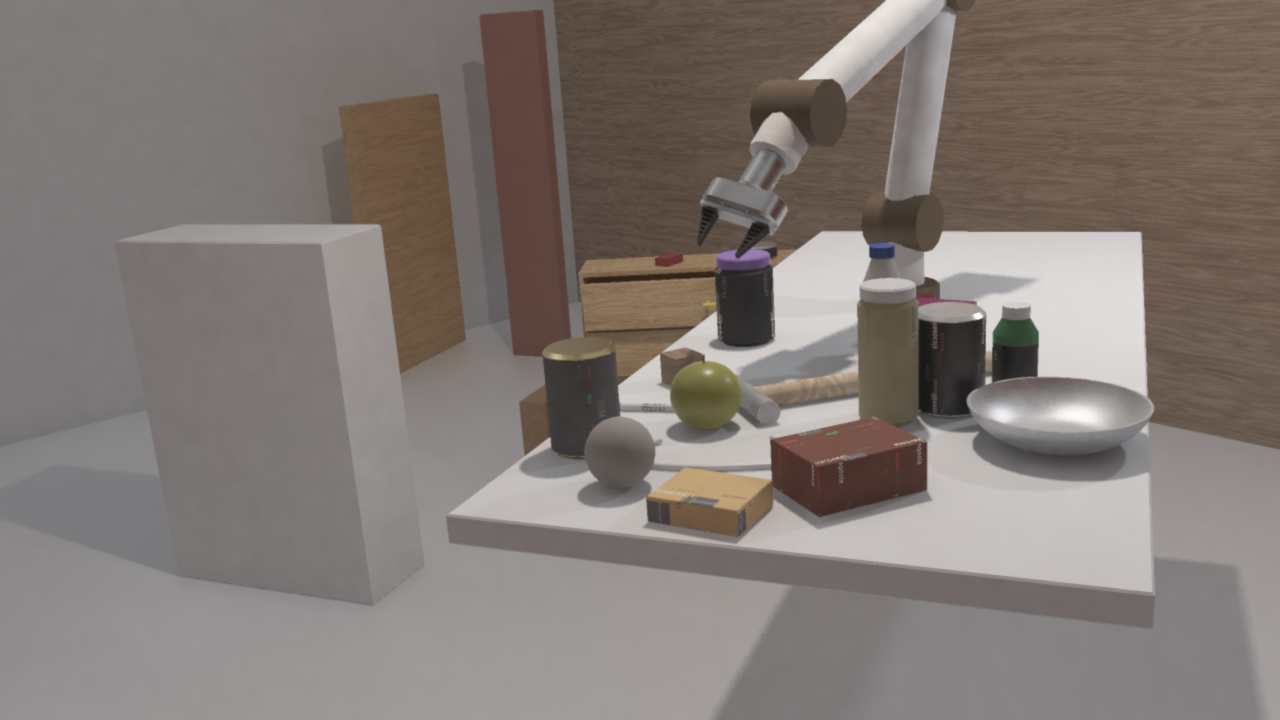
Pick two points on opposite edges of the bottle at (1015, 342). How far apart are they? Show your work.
Actual size: about 8.1 cm
Edges: (1015, 302), (1015, 377)
Size in pixels = 377 - 302 = 75 px
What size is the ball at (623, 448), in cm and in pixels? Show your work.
Actual size: about 6.4 cm
Edges: (595, 477), (644, 427)
Size in pixels = sqrt((644 - 595)^2 + (477 - 427)^2) = 70 px
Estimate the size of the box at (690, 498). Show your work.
Actual size: about 10.2 cm
Edges: (650, 493), (766, 510)
Size in pixels = sqrt((766 - 650)^2 + (510 - 493)^2) = 117 px
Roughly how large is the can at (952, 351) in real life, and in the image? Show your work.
Actual size: about 12.1 cm
Edges: (952, 302), (952, 418)
Size in pixels = 418 - 302 = 116 px
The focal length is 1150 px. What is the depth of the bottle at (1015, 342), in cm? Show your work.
Distance from the camera = focal length * actual size / size in pixels = 1150 * 8.1 / 75 = 124.2 cm
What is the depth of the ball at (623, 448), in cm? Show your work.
Distance from the camera = focal length * actual size / size in pixels = 1150 * 6.4 / 70 = 105.1 cm
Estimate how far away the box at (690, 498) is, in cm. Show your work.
Distance from the camera = focal length * actual size / size in pixels = 1150 * 10.2 / 117 = 100.3 cm
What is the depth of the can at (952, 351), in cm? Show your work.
Distance from the camera = focal length * actual size / size in pixels = 1150 * 12.1 / 116 = 120.0 cm
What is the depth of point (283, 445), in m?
2.61
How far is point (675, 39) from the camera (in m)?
4.60
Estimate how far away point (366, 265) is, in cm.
255.8
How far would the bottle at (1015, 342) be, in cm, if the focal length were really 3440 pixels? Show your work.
Distance from the camera = focal length * actual size / size in pixels = 3440 * 8.1 / 75 = 371.5 cm
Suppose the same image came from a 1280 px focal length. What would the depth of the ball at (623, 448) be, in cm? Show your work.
Distance from the camera = focal length * actual size / size in pixels = 1280 * 6.4 / 70 = 117.0 cm
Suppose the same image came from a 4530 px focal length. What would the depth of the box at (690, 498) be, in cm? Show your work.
Distance from the camera = focal length * actual size / size in pixels = 4530 * 10.2 / 117 = 394.9 cm
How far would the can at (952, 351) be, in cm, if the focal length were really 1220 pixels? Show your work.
Distance from the camera = focal length * actual size / size in pixels = 1220 * 12.1 / 116 = 127.3 cm
